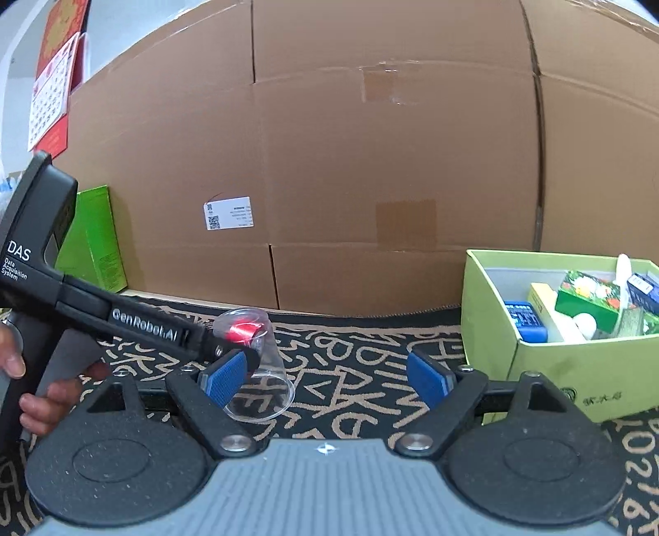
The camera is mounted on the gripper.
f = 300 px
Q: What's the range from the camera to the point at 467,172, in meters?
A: I'd say 0.294 meters.
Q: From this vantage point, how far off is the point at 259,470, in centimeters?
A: The point at 259,470 sits about 4.6 centimeters away.
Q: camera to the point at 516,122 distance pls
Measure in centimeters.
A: That's 25.5 centimeters.
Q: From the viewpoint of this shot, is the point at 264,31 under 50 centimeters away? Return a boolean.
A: True
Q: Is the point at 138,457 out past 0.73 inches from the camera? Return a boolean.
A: True
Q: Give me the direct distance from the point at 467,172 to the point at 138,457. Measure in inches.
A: approx 13.7 inches
